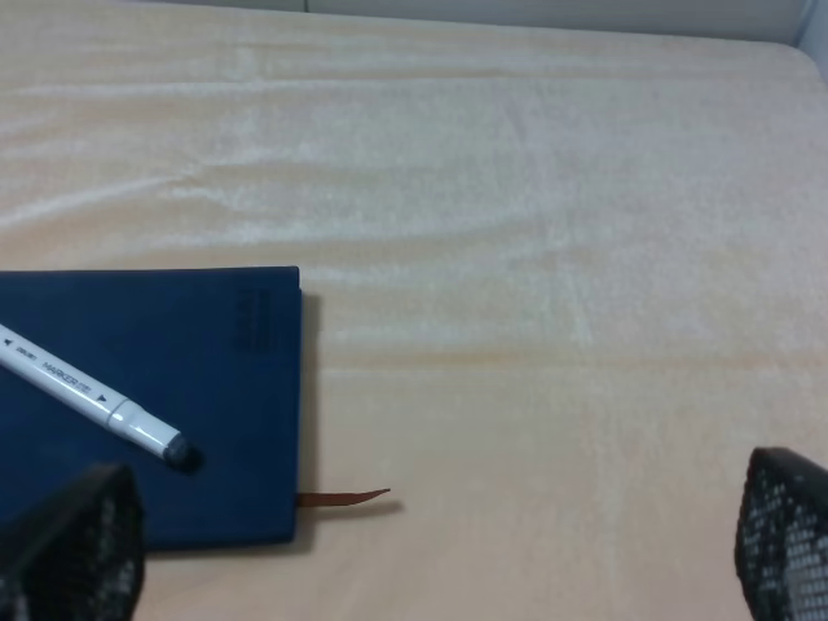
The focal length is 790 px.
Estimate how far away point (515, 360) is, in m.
0.434
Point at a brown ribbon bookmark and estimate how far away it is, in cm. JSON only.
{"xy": [305, 501], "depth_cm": 36.8}
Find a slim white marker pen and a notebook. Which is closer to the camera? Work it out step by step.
Slim white marker pen: at (105, 406), depth: about 36.4 cm
Notebook: at (199, 346), depth: about 40.8 cm
Comparison: 36.4 < 40.8
Answer: slim white marker pen
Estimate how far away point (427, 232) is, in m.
0.492
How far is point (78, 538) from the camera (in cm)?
9.3
